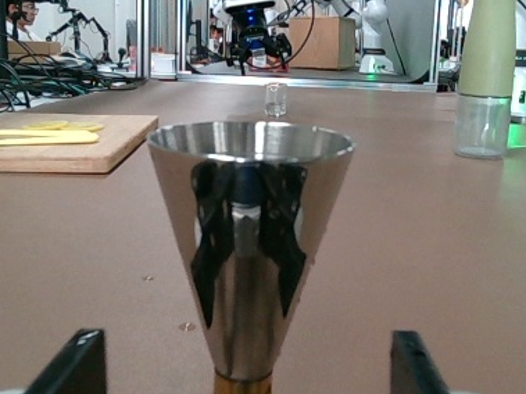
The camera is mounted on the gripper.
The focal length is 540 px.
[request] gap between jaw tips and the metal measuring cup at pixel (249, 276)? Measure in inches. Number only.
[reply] 2.4
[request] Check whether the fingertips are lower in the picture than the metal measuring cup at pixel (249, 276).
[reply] yes
